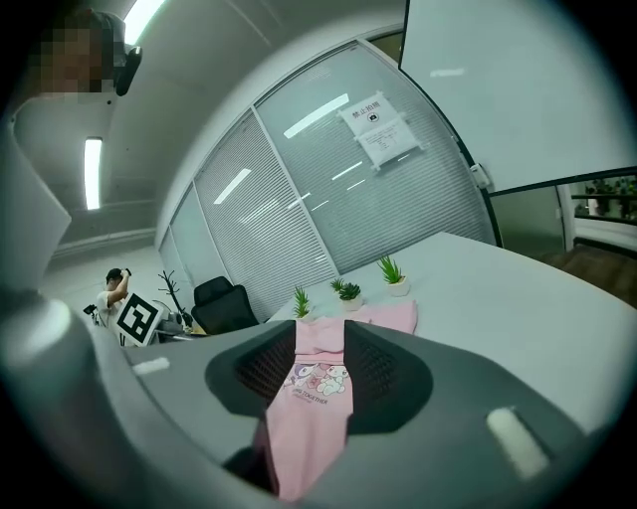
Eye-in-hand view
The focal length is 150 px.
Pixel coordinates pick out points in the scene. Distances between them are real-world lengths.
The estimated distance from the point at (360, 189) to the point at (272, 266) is 90 centimeters.
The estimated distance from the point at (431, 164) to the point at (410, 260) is 64 centimeters.
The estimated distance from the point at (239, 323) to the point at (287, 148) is 148 centimeters.
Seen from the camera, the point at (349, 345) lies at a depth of 10 centimeters.
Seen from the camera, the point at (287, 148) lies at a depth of 98 centimeters.
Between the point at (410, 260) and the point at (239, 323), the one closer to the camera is the point at (410, 260).
